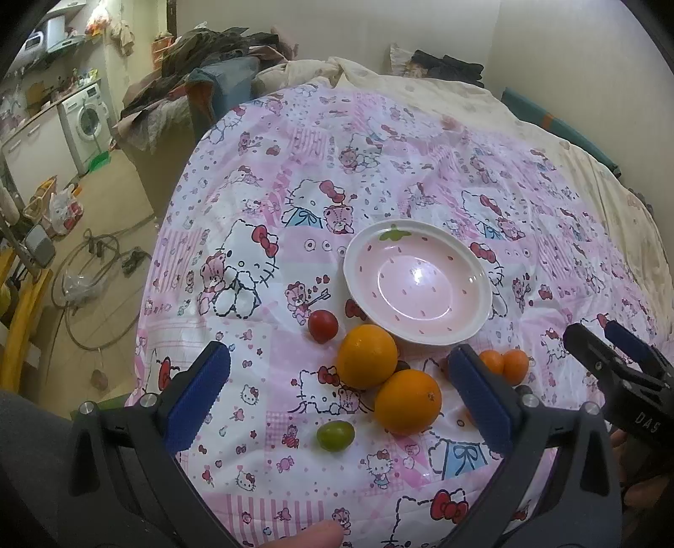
How far back from the lens is the red tomato @ (324, 326)?
[1] 257 millimetres
[2] 179 millimetres
[3] 368 millimetres
-> 1
For a two-finger grasp, how wide is the red tomato @ (324, 326)?
[1] 31 millimetres
[2] 15 millimetres
[3] 7 millimetres
[4] 63 millimetres
-> 1
Which one is farther, camera-wise: the pink patterned sheet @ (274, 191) or the pink strawberry-print bowl?
[1] the pink patterned sheet
[2] the pink strawberry-print bowl
-> 1
How far into the scene is the green tomato @ (335, 434), counting from the camera?
[1] 184 millimetres
[2] 350 millimetres
[3] 667 millimetres
-> 1
